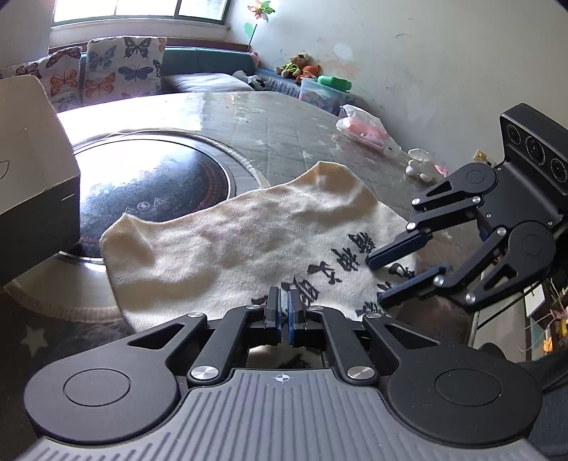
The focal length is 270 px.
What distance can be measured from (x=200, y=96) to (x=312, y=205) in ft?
1.506

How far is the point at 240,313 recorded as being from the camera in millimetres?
101

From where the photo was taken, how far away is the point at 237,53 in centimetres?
193.9

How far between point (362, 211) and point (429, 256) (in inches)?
3.80

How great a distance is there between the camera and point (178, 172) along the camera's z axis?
26.9 centimetres

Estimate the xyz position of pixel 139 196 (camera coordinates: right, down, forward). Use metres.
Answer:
(-0.132, -0.035, 0.219)

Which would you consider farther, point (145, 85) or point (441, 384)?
point (145, 85)

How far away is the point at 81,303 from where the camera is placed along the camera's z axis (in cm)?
13.0

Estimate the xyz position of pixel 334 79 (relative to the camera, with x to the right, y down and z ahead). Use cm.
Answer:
(35.8, -110.2, 164.3)

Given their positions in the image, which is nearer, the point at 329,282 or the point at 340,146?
the point at 329,282

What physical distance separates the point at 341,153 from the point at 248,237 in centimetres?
30.5

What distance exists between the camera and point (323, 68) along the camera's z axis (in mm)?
1873

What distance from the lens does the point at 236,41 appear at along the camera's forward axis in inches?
87.69

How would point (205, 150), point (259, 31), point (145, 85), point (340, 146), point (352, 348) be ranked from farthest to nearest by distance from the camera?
point (259, 31) → point (145, 85) → point (340, 146) → point (205, 150) → point (352, 348)

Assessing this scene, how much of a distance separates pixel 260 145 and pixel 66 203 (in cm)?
29.0

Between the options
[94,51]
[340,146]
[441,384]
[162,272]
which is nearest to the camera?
[441,384]

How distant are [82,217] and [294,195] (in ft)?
0.630

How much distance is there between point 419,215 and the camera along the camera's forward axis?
201 mm

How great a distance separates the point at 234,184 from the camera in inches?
10.89

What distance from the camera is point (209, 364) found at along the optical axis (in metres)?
0.064

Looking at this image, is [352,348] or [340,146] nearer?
[352,348]

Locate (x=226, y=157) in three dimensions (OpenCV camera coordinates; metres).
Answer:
(-0.073, -0.097, 0.323)

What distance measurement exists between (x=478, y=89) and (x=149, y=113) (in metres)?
1.887
